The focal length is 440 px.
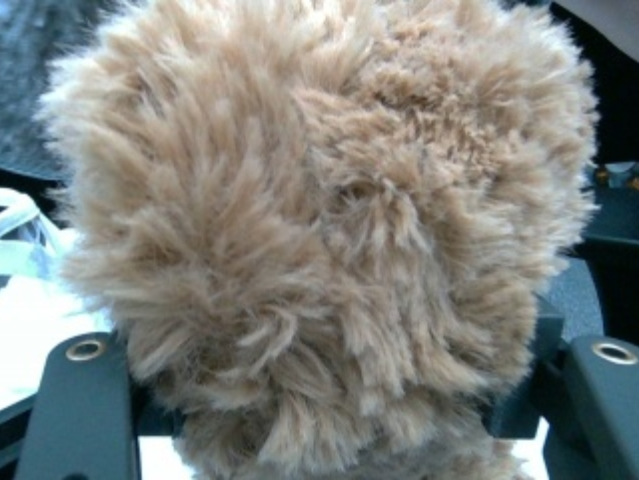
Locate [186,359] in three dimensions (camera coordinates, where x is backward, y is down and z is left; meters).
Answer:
(-0.066, 0.018, 0.021)

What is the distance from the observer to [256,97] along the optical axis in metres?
0.062

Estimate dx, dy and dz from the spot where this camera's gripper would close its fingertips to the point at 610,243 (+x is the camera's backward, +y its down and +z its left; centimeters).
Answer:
(-25.7, -0.5, -23.5)

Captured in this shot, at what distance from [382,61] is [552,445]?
0.070 meters

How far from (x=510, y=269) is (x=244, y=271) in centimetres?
4.1

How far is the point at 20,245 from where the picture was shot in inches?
9.92

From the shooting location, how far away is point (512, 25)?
0.071 metres

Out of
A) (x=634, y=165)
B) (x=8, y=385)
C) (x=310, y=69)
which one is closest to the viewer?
(x=310, y=69)

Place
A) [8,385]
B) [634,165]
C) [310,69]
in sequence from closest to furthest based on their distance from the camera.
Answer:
1. [310,69]
2. [8,385]
3. [634,165]

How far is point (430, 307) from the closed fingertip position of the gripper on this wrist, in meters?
0.049

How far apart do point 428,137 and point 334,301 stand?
0.090ft

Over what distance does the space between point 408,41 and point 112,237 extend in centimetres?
5.3

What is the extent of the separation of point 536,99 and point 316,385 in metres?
0.055

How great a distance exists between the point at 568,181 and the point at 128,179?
0.219 ft

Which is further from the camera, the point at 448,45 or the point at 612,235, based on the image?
the point at 612,235

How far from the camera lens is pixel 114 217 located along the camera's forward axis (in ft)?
0.202

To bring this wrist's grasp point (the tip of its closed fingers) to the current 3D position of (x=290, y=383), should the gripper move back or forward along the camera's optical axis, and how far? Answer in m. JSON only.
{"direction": "back", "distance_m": 0.048}

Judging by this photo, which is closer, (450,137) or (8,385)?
(450,137)

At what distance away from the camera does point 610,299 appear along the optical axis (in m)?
0.423

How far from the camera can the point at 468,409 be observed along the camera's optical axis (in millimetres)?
75

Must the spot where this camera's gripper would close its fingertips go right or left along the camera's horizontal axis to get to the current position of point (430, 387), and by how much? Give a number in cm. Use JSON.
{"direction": "right", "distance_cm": 1.8}

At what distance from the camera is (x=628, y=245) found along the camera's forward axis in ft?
1.204

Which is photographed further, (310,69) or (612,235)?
(612,235)

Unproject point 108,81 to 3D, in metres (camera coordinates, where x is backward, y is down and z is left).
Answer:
(-0.061, -0.023, 0.031)

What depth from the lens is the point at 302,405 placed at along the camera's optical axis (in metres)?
0.067

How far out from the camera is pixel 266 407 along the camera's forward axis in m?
0.067

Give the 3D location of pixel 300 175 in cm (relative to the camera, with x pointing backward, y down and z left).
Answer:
(-6.3, -0.9, 0.3)
